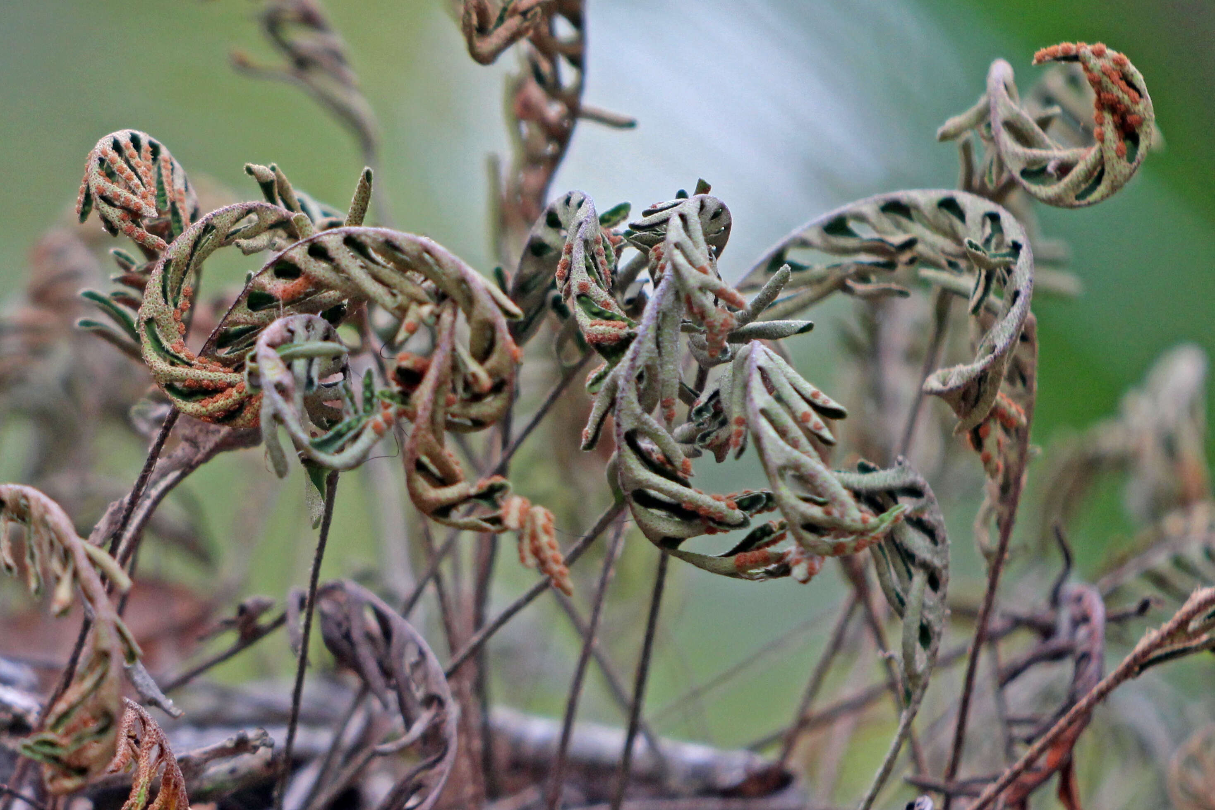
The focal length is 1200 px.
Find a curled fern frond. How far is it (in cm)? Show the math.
Position in the image: (938, 247)
Opposite edges: (804, 225), (1026, 315)
Size in pixels = sqrt((1026 - 804)^2 + (315 - 225)^2) = 240 px
Real size: about 2.7 cm
Depth = focal length * real size / size in pixels = 1200 * 2.7 / 240 = 13.5 cm
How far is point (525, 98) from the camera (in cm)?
17.7
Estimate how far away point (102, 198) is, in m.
0.119
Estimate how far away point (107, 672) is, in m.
0.098
